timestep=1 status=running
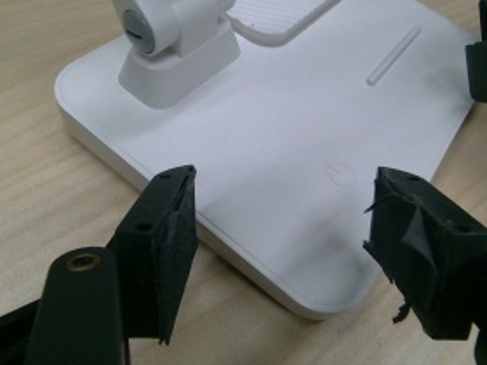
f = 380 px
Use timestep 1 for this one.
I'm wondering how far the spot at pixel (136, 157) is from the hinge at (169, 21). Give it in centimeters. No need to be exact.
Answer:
4
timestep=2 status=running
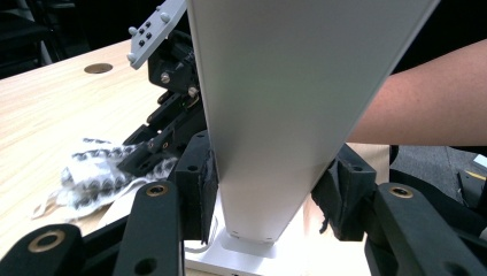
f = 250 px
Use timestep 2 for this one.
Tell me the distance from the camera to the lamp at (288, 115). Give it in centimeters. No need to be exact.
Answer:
6
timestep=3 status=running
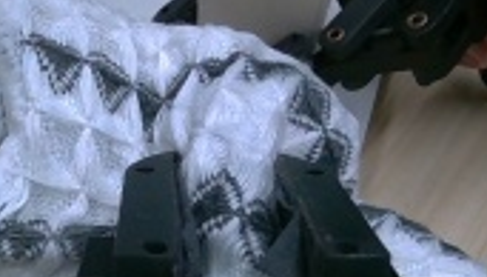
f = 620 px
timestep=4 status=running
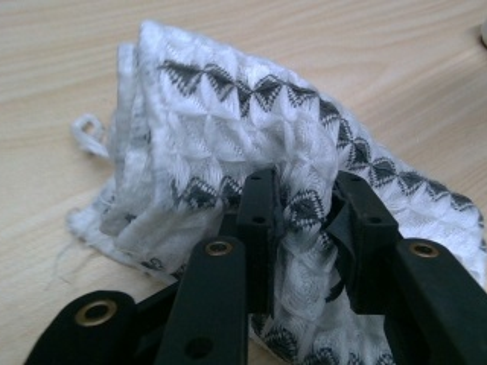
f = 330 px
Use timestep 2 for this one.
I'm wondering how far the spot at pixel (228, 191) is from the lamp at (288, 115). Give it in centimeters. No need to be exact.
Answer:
6
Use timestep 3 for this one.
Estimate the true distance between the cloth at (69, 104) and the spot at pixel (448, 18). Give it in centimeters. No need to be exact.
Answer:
12
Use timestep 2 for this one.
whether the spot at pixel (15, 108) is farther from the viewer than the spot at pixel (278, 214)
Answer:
yes
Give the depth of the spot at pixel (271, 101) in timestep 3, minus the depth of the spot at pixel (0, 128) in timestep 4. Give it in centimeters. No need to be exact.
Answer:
-5
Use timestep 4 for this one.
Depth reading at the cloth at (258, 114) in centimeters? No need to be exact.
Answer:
9
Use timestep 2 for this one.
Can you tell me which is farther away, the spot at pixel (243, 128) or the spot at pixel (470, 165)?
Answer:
spot at pixel (470, 165)
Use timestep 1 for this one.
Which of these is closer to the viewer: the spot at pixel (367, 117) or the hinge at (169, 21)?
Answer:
hinge at (169, 21)
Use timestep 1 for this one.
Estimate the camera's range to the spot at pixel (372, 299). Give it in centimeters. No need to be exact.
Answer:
12
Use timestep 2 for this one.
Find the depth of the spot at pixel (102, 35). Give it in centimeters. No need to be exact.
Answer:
149
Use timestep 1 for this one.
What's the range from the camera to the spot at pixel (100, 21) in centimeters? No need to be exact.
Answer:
17
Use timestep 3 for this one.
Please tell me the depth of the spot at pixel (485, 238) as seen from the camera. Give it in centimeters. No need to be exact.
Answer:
22
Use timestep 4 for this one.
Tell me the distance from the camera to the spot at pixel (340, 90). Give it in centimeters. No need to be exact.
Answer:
17
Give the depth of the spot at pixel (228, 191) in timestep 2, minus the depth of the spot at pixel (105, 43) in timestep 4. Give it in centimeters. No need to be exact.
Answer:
-6
